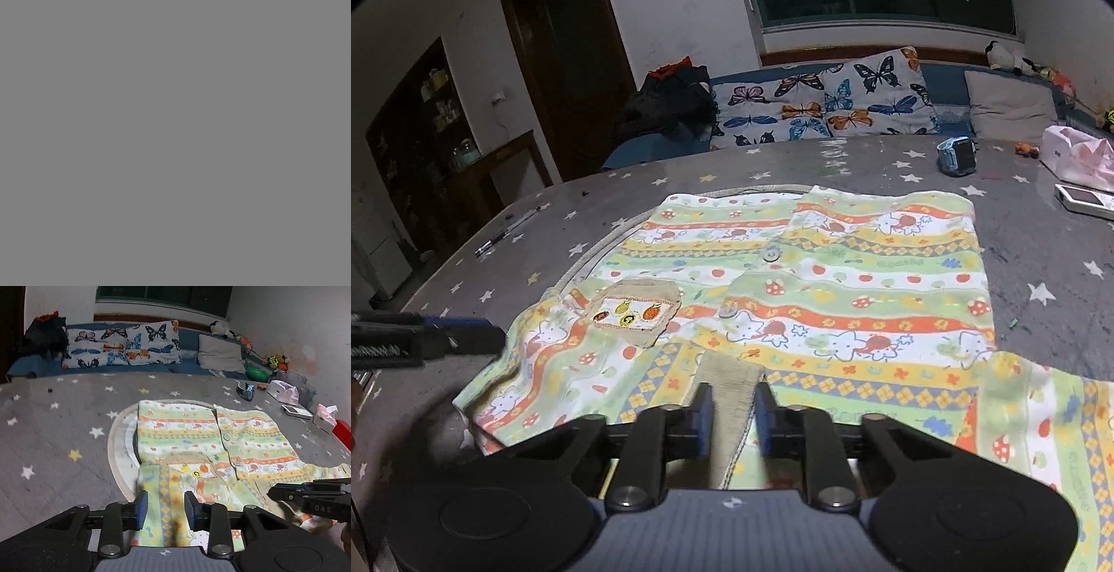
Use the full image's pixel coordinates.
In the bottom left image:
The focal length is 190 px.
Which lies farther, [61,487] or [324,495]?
[61,487]

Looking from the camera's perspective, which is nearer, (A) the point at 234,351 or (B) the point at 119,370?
(B) the point at 119,370

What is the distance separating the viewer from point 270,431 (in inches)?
15.43

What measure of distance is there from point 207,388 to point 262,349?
2265mm

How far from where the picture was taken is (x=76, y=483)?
0.20 m

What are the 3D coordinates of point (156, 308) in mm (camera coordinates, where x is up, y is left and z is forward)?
(1643, 230, 2199)

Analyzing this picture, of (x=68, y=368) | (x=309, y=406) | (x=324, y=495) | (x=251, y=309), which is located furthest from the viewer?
(x=251, y=309)

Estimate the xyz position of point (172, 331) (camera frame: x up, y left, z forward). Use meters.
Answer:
(1.024, 0.021, 1.809)

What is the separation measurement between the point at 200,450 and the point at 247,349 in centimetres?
246.1

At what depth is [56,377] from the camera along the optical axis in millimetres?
454

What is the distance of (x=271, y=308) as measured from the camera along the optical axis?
1951 millimetres

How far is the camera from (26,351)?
979mm

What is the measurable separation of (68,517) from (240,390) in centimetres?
57.7

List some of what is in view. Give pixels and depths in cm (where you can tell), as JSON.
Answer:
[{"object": "pink bag", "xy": [283, 393], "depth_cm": 60.8}, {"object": "grey star-print table", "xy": [45, 427], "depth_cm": 27.7}, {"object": "blue watch", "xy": [245, 391], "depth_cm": 53.0}, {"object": "round beige mat", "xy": [119, 448], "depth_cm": 27.5}, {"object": "red box", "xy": [346, 435]}]

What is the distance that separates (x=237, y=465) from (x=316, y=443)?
34.6 cm

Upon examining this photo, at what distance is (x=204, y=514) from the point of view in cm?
9.6

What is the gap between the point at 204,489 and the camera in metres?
0.22

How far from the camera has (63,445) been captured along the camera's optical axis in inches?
9.94
